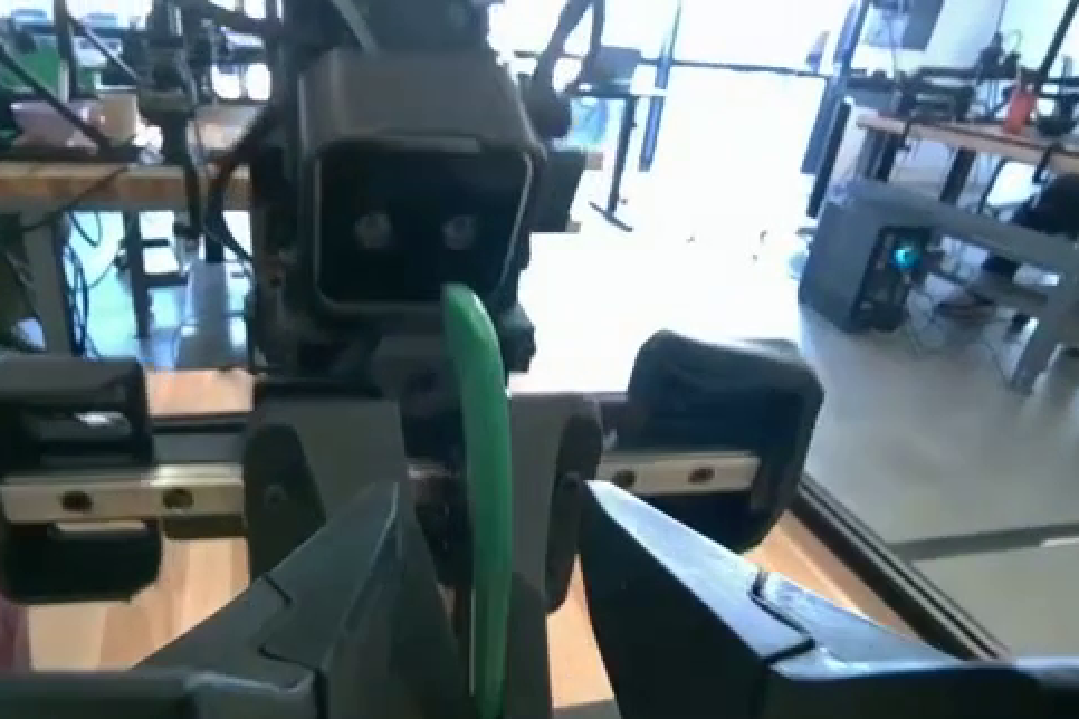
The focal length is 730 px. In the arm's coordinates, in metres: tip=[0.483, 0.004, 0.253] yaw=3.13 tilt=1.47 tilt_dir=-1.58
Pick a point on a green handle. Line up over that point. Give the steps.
Green handle: pixel (479, 447)
Going straight down, the gripper lands at: (499, 601)
Offset right in the image ≈ -0.006 m
Offset up in the image ≈ -0.009 m (measured in the arm's xy plane; from this camera angle, the point appears above the landing spot)
Image right, in the arm's axes = (cos(yaw), sin(yaw)) = (cos(3.13), sin(3.13)) = (-1.000, 0.012)
Image up, in the arm's axes = (-sin(yaw), cos(yaw)) = (-0.012, -1.000)
Move = offset right × image right + offset up × image up = -0.006 × (-1.000, 0.012) + (-0.009) × (-0.012, -1.000) = (0.006, 0.009) m
New position = tip + move = (0.483, 0.004) + (0.006, 0.009) = (0.489, 0.013) m
Distance to move = √(0.006² + 0.009²) = 0.011 m
Lined up to begin with (within 0.02 m)? 0.011 < 0.02, so yes
